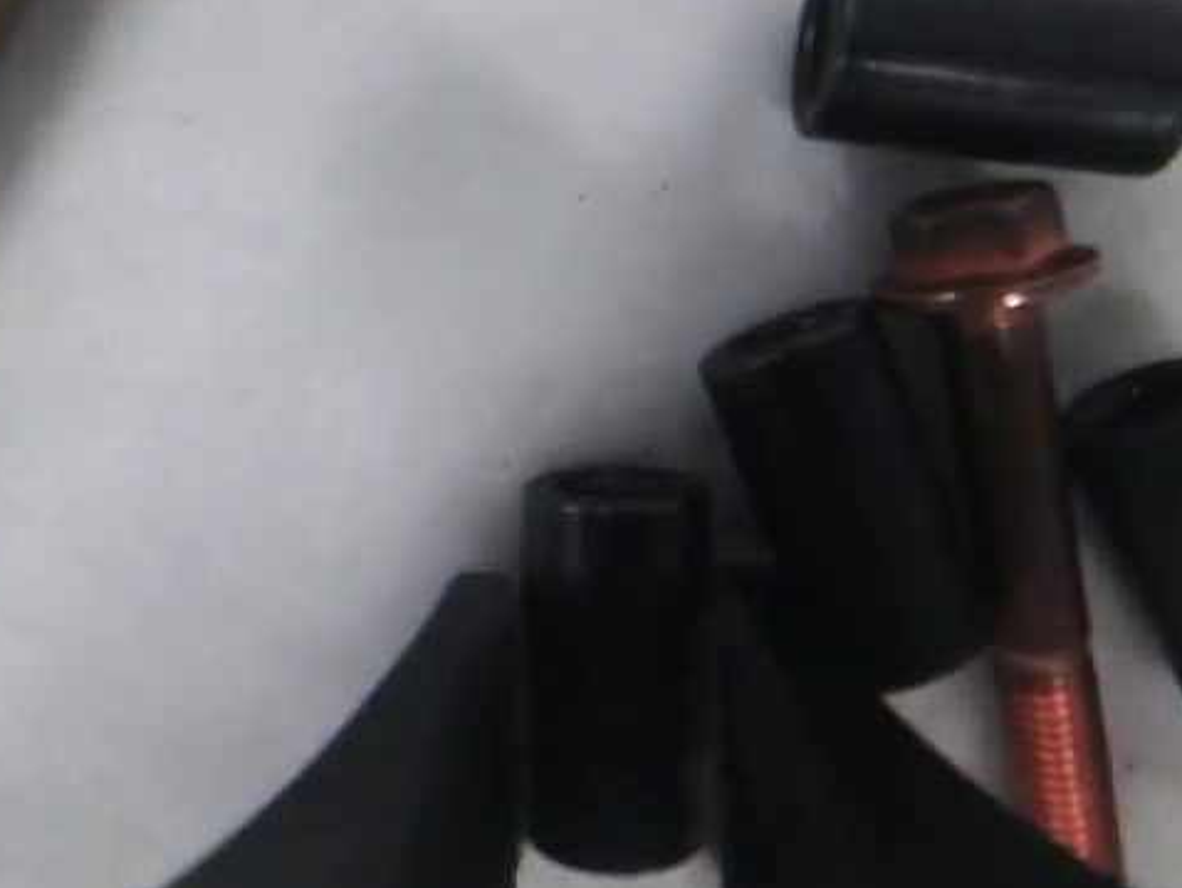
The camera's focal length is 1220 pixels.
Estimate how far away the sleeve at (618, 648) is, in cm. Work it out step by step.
Real size ≈ 3.5 cm
Edge pixels: (618, 463), (618, 874)
Size in pixels = 874 − 463 = 411 px
Depth = focal length × real size / size in pixels = 1220 × 3.5 / 411 = 10.4 cm
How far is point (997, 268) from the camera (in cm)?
10.7
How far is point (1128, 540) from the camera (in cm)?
11.7
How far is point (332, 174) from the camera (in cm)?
11.9
